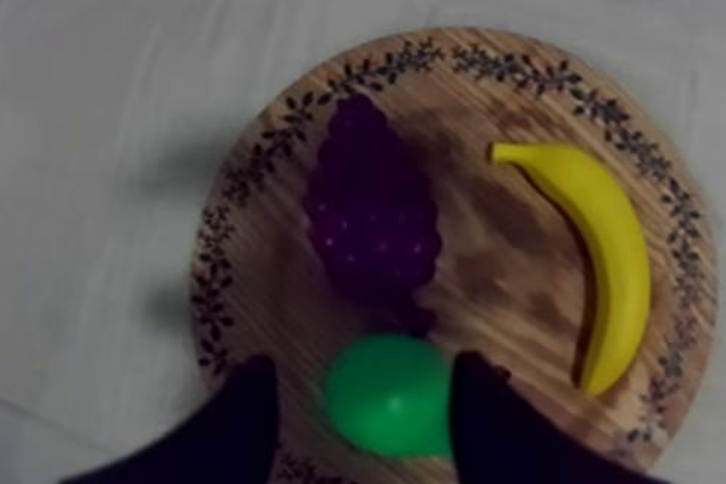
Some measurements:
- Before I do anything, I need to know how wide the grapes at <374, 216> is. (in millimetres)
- 61 mm.
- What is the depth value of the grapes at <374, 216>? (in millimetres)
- 268 mm.
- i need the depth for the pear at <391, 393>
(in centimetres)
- 25.6 cm.
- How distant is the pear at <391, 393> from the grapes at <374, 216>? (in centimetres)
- 8.2 cm.
